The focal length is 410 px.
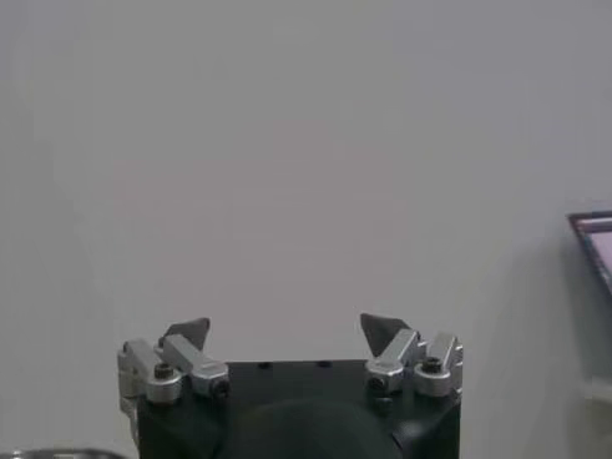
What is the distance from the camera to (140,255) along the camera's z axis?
624mm

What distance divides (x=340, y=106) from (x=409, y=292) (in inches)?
12.78

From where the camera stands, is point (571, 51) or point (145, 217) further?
point (571, 51)

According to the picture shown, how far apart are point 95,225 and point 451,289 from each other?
0.573 metres

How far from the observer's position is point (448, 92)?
2.369 ft

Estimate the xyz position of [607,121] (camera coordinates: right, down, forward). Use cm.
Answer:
(51.2, -18.3, 73.5)

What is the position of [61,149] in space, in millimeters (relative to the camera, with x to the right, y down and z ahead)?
(-410, -135, 658)

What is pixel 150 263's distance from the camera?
0.621m

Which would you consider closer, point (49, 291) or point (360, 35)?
point (49, 291)

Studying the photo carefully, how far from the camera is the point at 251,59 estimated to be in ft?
2.311

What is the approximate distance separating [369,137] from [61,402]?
63.3 centimetres

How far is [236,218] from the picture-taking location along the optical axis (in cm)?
64.3

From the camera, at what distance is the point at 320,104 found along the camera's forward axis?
2.292 feet

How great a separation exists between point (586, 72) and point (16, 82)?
3.251 feet

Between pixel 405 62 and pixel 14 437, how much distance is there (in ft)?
2.837

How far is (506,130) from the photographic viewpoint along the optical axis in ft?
2.353

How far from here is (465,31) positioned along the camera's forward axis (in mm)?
746

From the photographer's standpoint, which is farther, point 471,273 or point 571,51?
point 571,51

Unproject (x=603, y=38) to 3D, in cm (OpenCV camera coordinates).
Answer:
(52.3, -33.7, 76.4)

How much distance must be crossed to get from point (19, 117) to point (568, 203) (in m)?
0.933

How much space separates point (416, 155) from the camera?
0.695 metres
